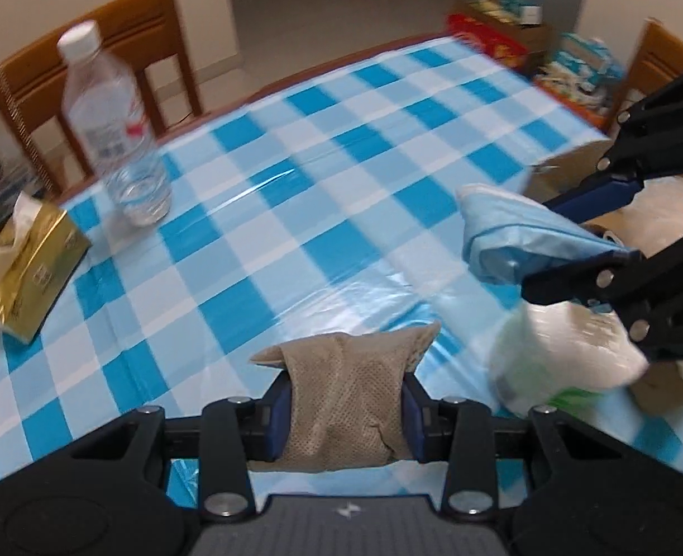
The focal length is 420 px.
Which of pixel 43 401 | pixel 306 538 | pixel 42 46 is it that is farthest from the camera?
pixel 42 46

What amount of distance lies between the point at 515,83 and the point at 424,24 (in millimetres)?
2054

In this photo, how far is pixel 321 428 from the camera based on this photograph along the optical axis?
0.420 ft

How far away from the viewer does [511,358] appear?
10.59 inches

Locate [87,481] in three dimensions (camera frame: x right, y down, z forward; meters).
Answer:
(-0.044, 0.035, 0.056)

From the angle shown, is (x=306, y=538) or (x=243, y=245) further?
(x=243, y=245)

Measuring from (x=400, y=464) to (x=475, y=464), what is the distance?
23.6 cm

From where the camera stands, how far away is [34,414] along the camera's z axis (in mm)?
293

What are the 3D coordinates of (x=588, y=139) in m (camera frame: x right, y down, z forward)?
(0.335, -0.190, 0.472)

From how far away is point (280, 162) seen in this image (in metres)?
0.442

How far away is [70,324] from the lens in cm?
34.2

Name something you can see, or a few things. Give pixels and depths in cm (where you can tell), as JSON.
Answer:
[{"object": "gold tissue pack", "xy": [26, 271], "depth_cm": 31.4}, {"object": "clear plastic water bottle", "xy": [110, 130]}, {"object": "beige mesh fabric pouch", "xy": [345, 393]}, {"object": "open cardboard box", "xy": [570, 169], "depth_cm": 35.7}]

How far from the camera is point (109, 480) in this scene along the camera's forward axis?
0.189 ft

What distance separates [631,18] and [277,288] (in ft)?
5.911

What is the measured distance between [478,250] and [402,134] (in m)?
0.353

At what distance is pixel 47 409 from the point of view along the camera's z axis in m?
0.297

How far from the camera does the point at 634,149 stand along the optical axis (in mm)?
131

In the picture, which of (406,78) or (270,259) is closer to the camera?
(270,259)
